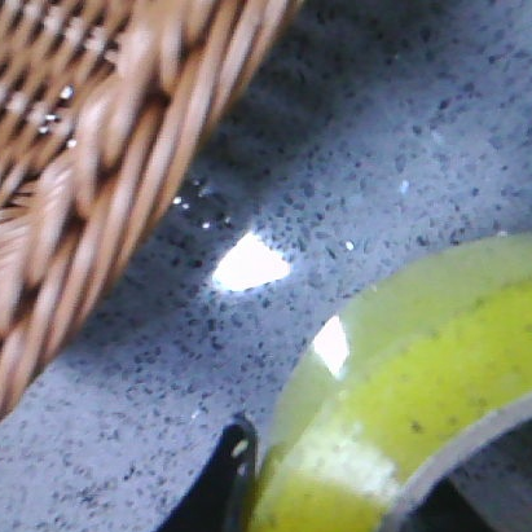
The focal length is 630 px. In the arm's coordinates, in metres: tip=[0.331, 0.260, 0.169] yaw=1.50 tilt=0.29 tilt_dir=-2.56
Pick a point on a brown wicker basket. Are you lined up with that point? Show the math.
Brown wicker basket: at (44, 123)
Spot straight below the gripper: (302, 469)
Offset right in the image ≈ -0.064 m
Offset up in the image ≈ 0.069 m
Image right, in the arm's axes = (cos(yaw), sin(yaw)) = (cos(1.50), sin(1.50)) = (0.071, 0.997)
Image up, in the arm's axes = (-sin(yaw), cos(yaw)) = (-0.997, 0.071)
Move = offset right · image right + offset up · image up = -0.064 · (0.071, 0.997) + 0.069 · (-0.997, 0.071) = (-0.073, -0.059) m
Goal = tip + move = (0.331, 0.260) + (-0.073, -0.059) = (0.258, 0.201) m
Length of the move = √((-0.073)² + (-0.059)²) = 0.094 m
Lined up (within 0.02 m)? 0.094 ≥ 0.02, so no
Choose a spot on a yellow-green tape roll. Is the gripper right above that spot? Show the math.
Yellow-green tape roll: at (498, 330)
Spot straight below the gripper: (302, 469)
Offset right in the image ≈ 0.030 m
Offset up in the image ≈ 0.032 m
Image right, in the arm's axes = (cos(yaw), sin(yaw)) = (cos(1.50), sin(1.50)) = (0.071, 0.997)
Image up, in the arm's axes = (-sin(yaw), cos(yaw)) = (-0.997, 0.071)
Move = offset right · image right + offset up · image up = 0.030 · (0.071, 0.997) + 0.032 · (-0.997, 0.071) = (-0.030, 0.032) m
Goal = tip + move = (0.331, 0.260) + (-0.030, 0.032) = (0.301, 0.292) m
Length of the move = √((-0.030)² + 0.032²) = 0.044 m
Lined up (within 0.02 m)? 0.044 ≥ 0.02, so no
